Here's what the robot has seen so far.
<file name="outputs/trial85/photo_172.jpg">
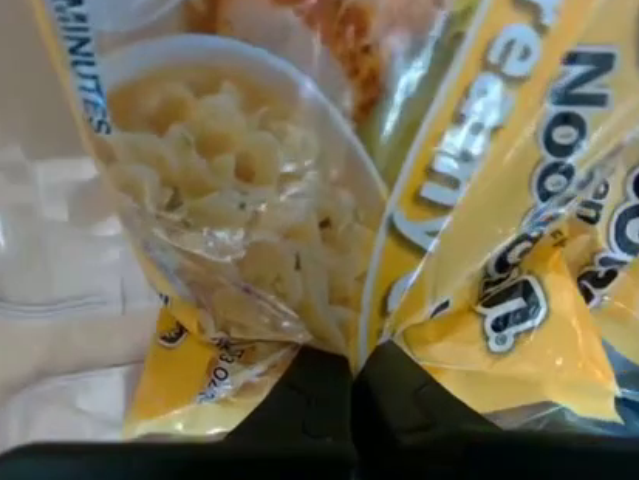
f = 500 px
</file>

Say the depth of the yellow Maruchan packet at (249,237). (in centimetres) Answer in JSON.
{"estimate_cm": 9.5}
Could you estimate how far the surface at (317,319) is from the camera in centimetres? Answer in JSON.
{"estimate_cm": 9.8}
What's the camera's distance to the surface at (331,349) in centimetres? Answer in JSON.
{"estimate_cm": 8.7}
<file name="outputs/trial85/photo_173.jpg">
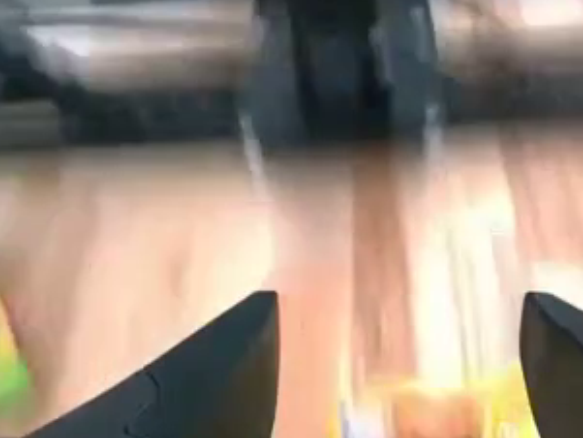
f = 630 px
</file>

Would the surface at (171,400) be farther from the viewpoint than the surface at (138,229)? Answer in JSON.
{"estimate": false}
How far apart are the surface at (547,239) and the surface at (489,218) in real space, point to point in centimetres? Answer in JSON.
{"estimate_cm": 3.4}
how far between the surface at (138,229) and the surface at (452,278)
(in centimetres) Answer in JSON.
{"estimate_cm": 18.3}
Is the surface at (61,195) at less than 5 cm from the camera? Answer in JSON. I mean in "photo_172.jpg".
{"estimate": false}
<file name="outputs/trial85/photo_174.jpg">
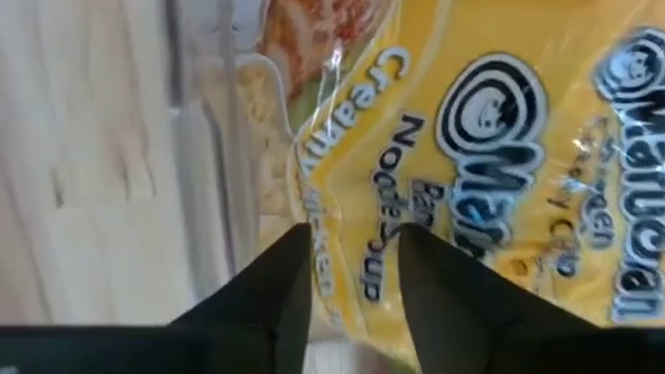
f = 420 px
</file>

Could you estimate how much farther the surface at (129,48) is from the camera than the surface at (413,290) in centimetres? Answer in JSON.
{"estimate_cm": 6.4}
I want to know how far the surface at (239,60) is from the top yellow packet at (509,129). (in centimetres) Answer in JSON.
{"estimate_cm": 10.7}
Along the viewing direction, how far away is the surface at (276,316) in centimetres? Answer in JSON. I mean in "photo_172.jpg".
{"estimate_cm": 9.9}
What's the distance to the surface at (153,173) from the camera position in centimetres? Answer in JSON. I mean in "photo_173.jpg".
{"estimate_cm": 41.0}
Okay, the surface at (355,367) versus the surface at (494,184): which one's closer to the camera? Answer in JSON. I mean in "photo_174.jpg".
{"estimate": "surface at (494,184)"}
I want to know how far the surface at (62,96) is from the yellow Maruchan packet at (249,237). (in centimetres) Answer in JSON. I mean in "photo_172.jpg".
{"estimate_cm": 6.9}
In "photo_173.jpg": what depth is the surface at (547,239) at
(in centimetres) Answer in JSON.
{"estimate_cm": 32.5}
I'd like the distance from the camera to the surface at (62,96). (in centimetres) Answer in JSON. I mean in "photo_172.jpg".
{"estimate_cm": 12.3}
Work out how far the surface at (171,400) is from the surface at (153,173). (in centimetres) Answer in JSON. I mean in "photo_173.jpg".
{"estimate_cm": 35.3}
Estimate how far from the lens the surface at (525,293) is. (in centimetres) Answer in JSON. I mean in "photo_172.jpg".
{"estimate_cm": 11.7}
